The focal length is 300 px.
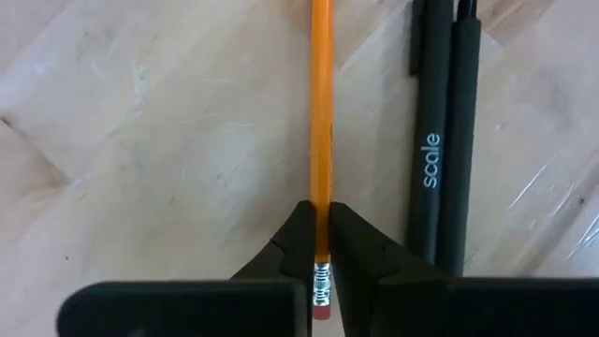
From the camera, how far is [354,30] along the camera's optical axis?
3.61 inches

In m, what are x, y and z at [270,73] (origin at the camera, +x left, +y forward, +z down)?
(0.008, 0.091, -0.028)

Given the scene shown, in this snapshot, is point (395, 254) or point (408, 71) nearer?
point (395, 254)

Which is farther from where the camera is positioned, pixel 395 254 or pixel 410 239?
pixel 410 239

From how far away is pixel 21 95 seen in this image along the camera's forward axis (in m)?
0.088

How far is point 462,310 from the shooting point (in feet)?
0.118

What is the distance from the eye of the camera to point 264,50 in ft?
0.297

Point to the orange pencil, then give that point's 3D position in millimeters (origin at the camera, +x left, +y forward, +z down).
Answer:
[320, 123], at (-7, 90, -13)

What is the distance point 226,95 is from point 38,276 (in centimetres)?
7.7

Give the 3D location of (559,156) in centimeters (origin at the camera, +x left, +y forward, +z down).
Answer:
(-8.1, 9.4, -0.3)

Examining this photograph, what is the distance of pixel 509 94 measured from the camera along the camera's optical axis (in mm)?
93

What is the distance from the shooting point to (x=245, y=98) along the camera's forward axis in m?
0.090

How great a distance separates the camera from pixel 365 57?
0.301 feet

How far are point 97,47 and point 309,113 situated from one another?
0.213 ft

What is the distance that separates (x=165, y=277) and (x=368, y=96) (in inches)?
3.20

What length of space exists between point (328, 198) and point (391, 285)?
41 mm

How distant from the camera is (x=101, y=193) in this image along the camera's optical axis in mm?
89

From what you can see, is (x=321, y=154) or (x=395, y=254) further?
(x=321, y=154)
